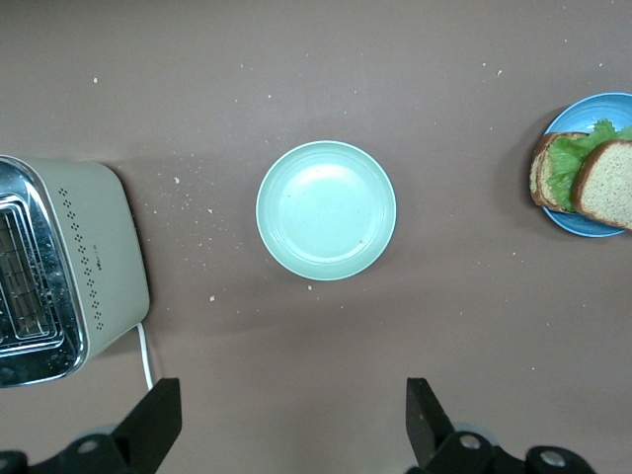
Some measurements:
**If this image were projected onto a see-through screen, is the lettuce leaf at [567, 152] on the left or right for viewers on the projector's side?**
right

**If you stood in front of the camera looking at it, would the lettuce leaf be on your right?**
no

